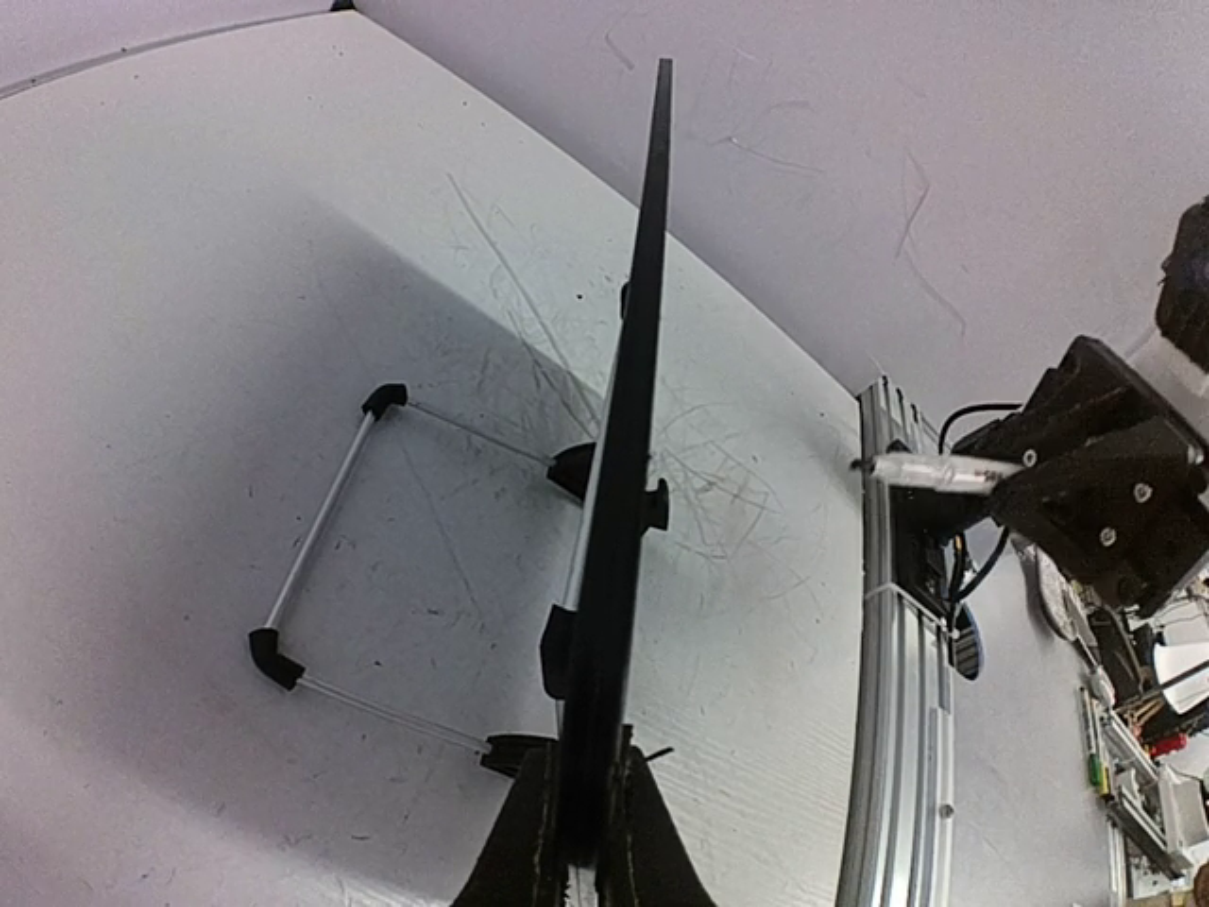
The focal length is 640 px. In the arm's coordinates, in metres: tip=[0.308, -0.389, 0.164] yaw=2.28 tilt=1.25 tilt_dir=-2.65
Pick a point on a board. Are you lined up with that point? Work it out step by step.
Board: pixel (633, 456)
Where the gripper would land, going straight down: (356, 835)
Error right in the picture ≈ -0.017 m, after correcting for the viewing angle (in raw pixels, the point is right of the landing spot)
Error up in the picture ≈ 0.031 m
Picture right, in the arm's axes = (cos(yaw), sin(yaw)) = (cos(2.28), sin(2.28)) = (-0.651, 0.759)
Picture up, in the arm's axes = (-sin(yaw), cos(yaw)) = (-0.759, -0.651)
Move = error right × picture right + error up × picture up = -0.017 × (-0.651, 0.759) + 0.031 × (-0.759, -0.651) = (-0.012, -0.033) m
Target = tip + move = (0.308, -0.389) + (-0.012, -0.033) = (0.296, -0.422) m
Distance to move = √((-0.012)² + (-0.033)²) = 0.035 m
Lined up (within 0.02 m)? 0.035 ≥ 0.02, so no
